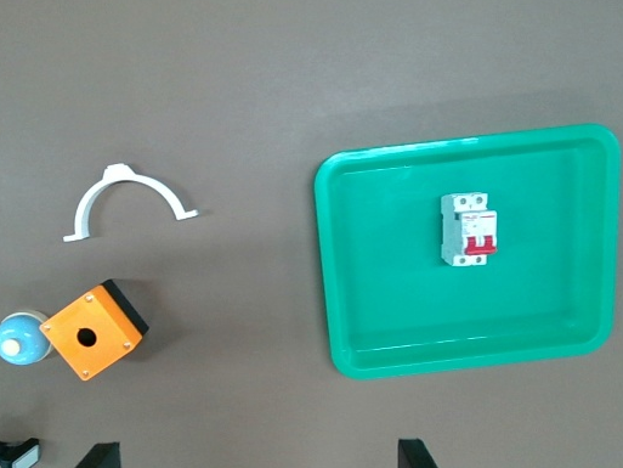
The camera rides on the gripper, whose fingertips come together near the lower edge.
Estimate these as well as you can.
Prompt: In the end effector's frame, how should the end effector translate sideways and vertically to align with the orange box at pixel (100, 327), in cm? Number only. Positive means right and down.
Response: [-18.8, 3.1]

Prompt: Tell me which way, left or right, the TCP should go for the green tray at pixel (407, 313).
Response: right

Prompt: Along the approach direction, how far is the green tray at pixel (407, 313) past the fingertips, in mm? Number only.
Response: 397

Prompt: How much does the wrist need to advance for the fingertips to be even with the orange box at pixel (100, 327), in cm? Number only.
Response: 33.3

